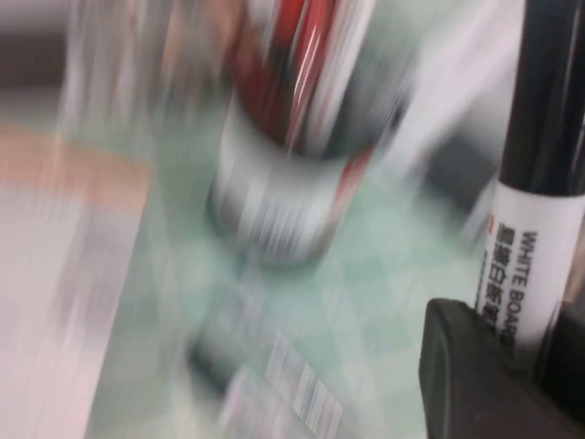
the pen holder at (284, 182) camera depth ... 11 in
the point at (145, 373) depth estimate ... 12 in
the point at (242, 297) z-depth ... 13 in
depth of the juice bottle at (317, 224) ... not found
